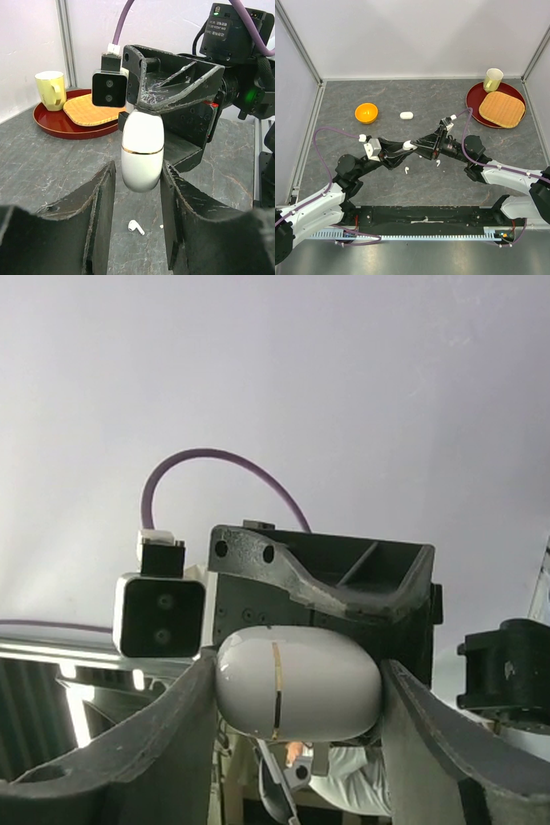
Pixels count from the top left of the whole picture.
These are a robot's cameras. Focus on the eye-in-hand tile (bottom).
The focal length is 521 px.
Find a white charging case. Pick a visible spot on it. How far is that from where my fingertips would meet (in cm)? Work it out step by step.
Where the fingertips would meet: at (302, 667), depth ≈ 14.9 cm
White charging case: at (288, 681), depth ≈ 13.3 cm
Ahead = object depth − fingertip depth = 13.3 − 14.9 = -1.6 cm
Right of the fingertips ≈ -0.4 cm
Down from the fingertips ≈ 0.1 cm
Straight-line distance = √(ahead² + right² + down²) = √((-1.6)² + (-0.4)² + 0.1²) = 1.7 cm
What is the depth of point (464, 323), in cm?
60.0
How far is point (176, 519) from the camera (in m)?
0.77
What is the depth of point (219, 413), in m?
0.68
